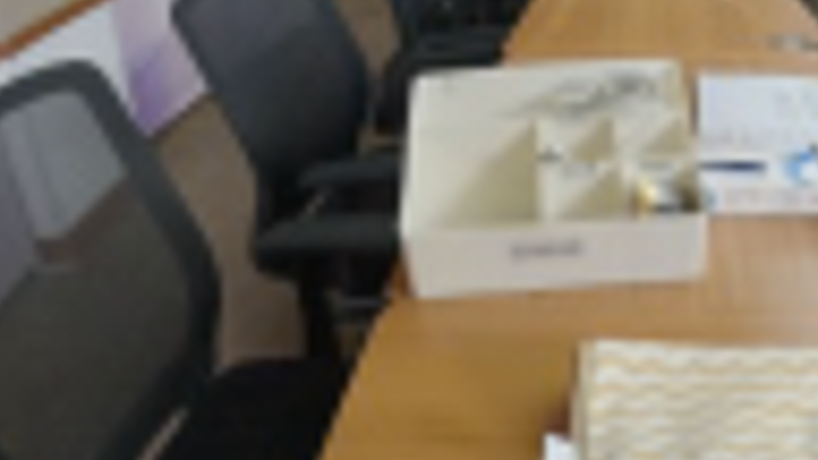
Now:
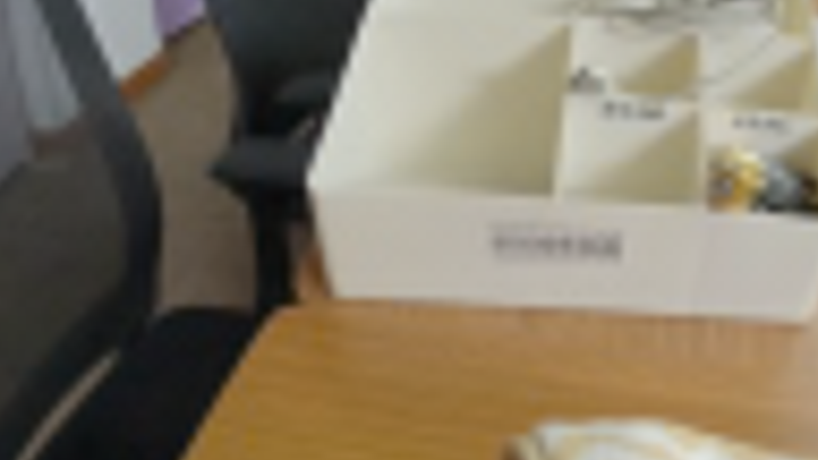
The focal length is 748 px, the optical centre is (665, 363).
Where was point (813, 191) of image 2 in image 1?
[691, 199]
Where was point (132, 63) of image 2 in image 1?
hidden
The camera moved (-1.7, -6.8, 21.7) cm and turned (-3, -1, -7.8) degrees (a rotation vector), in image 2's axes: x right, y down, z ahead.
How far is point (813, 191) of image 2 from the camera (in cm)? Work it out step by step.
In image 1: (691, 199)
Lens distortion: small
Corrected for the turn = (691, 199) rotated by (3, 1, 7.8) degrees = (729, 163)
Disparity in x = 729 - 813 = -84 px
Pixels from centre = 729 - 665 = 64 px
Depth = (focal length × move right - pixels from centre × move ahead) / disparity = (748 × (-1.7) - 64 × 21.7) / (-84) = (-1271.6 - 1388.8) / (-84) = -2660.4 / (-84) = 31.7 cm
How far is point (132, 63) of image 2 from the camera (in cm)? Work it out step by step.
In image 1: hidden, so can't triangulate
Depth ≈ 197.2 cm
